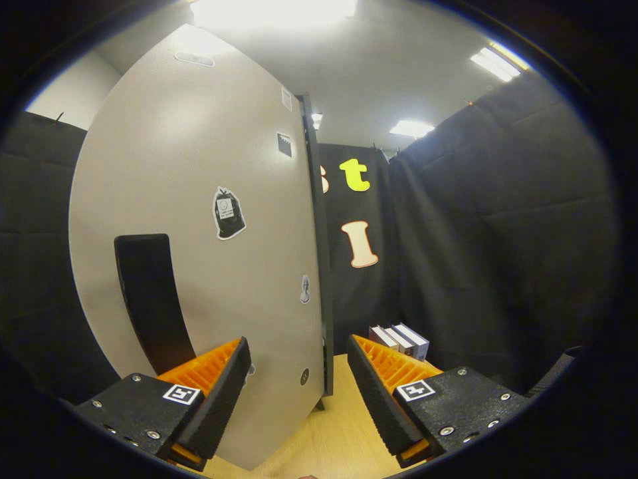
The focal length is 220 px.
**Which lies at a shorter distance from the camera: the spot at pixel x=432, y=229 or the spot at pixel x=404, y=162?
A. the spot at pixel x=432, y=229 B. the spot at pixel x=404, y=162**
A.

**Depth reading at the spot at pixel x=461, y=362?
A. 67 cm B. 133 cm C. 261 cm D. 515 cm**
A.

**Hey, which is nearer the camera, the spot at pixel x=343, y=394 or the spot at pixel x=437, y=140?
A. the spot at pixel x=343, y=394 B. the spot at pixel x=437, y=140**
A.

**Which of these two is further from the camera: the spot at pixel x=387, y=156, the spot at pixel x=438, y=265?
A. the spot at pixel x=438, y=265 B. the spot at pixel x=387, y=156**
B.

